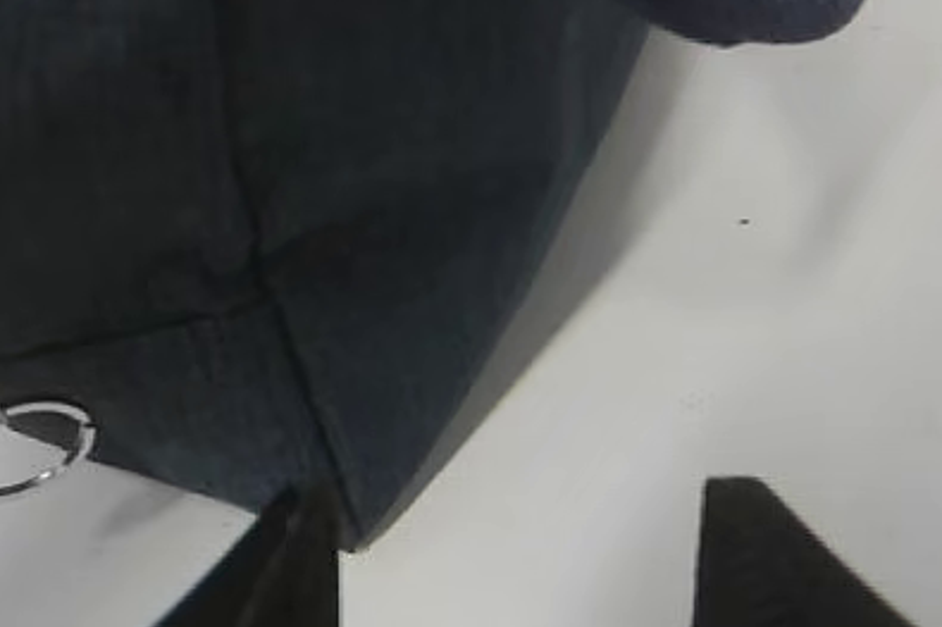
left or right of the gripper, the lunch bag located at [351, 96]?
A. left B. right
A

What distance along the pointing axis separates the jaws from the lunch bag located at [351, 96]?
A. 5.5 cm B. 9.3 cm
B

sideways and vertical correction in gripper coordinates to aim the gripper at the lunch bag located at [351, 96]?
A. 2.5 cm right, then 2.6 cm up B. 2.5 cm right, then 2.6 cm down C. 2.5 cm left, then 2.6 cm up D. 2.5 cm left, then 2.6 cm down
C

